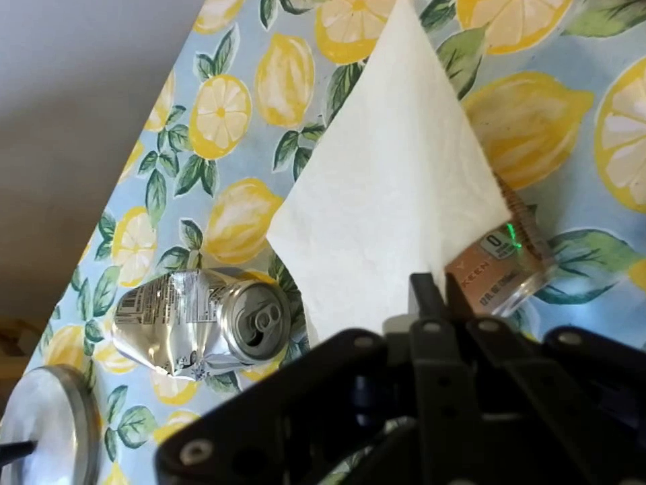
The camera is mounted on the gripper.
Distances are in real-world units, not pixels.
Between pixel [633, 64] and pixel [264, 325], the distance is two hundred sixty-four millimetres.
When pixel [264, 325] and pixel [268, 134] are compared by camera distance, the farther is pixel [268, 134].
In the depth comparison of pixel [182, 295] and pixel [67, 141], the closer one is pixel [182, 295].
